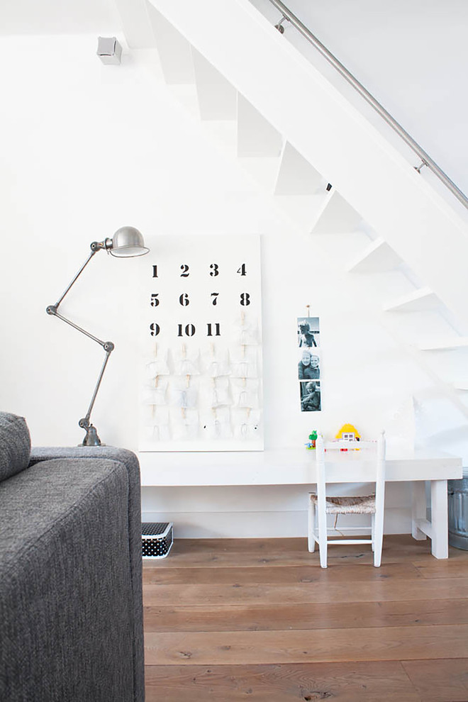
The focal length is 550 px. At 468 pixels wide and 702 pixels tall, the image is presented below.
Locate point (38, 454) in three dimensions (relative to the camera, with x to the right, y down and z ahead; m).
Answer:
(-0.47, 0.25, 1.33)

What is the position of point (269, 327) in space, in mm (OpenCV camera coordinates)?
(208, -134, 3189)

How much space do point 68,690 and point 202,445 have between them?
231 centimetres

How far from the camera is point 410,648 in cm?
190

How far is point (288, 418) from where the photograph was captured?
3.17 metres

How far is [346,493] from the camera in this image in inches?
125

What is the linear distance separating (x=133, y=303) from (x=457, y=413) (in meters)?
1.99

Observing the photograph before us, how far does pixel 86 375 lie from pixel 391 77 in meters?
2.44

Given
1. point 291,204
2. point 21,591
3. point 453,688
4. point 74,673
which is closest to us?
point 21,591

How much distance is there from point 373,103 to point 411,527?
2292 millimetres

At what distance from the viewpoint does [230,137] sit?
10.1 ft

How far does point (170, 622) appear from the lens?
7.01ft

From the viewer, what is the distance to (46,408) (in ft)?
10.4

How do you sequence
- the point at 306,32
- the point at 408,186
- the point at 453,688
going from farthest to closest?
the point at 306,32 → the point at 408,186 → the point at 453,688

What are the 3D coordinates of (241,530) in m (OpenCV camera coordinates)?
(0.04, 1.03, 3.17)

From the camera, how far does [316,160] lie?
2064 millimetres

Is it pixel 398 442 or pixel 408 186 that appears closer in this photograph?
pixel 408 186

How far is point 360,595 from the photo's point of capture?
235 cm

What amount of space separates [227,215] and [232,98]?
2.21ft

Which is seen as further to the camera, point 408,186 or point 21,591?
point 408,186

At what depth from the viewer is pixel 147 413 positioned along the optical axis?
313 centimetres

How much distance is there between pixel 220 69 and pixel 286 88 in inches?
10.6

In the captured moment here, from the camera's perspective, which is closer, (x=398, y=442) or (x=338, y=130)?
(x=338, y=130)
